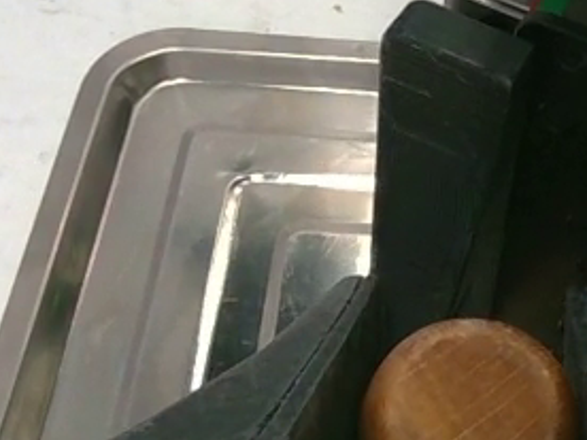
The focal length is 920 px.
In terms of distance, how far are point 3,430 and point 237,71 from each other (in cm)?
16.8

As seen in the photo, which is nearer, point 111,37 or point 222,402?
point 222,402

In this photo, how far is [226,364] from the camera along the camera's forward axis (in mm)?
336

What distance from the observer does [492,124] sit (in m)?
0.134

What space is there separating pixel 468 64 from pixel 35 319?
0.828ft

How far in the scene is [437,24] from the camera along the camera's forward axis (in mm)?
136

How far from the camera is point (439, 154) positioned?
14.2 cm

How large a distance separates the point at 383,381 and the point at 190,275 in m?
0.249

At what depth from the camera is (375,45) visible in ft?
1.337

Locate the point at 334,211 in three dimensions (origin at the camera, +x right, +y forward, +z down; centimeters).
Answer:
(1.7, 36.5, -0.3)

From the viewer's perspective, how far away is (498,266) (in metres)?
0.173

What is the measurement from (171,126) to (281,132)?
1.75 inches

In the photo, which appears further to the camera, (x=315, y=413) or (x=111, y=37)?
(x=111, y=37)

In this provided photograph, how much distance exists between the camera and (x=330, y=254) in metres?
0.355

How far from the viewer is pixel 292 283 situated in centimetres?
35.0

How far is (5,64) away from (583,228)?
31.7 cm

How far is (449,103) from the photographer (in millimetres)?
136

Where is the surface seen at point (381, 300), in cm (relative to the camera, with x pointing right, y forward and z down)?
(1.5, 15.1, 1.3)

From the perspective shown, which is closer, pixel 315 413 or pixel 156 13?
pixel 315 413

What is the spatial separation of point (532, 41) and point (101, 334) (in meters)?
0.244

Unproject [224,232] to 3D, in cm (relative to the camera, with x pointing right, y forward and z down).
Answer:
(-2.4, 36.5, 0.5)
